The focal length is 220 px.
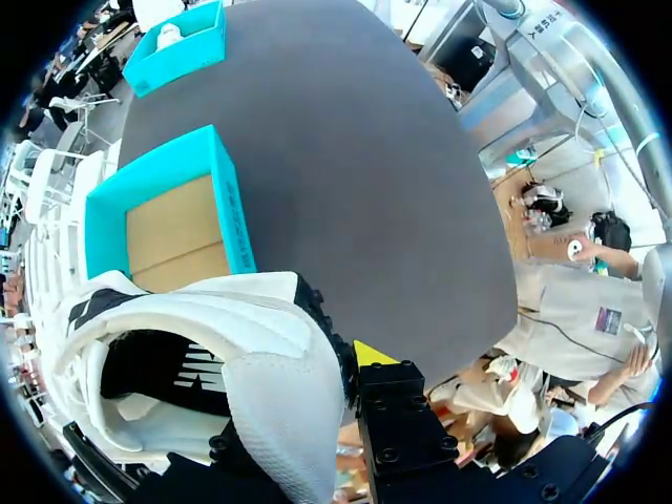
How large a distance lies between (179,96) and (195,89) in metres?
0.053

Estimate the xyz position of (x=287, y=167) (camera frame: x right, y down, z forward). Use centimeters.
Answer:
(-9.3, -17.6, 40.6)

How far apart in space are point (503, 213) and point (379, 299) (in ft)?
5.744

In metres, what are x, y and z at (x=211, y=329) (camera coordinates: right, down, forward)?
(-0.039, 0.023, 0.060)

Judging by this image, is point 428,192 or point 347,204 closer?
point 347,204

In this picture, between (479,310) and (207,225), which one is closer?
(207,225)

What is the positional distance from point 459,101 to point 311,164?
2.055m

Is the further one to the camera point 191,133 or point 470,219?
point 470,219

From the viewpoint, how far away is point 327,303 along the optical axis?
40.1cm

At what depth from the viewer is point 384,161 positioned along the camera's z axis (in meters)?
0.444

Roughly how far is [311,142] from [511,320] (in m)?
0.726

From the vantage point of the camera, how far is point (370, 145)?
1.445ft

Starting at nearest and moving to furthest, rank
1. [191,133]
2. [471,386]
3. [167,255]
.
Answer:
[191,133]
[167,255]
[471,386]

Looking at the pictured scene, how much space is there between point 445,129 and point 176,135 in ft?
2.275

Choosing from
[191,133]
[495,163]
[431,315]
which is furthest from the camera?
[495,163]

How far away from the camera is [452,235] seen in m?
0.460

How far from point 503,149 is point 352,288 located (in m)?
0.934

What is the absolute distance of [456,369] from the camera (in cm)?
44.3

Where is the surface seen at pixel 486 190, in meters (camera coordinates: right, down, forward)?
(0.427, -0.186, 0.496)

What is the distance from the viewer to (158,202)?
0.346 m

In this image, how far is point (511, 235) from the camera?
57.38 inches

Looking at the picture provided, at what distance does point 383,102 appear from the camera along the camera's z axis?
0.459 m

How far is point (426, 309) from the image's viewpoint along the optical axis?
43.6 centimetres
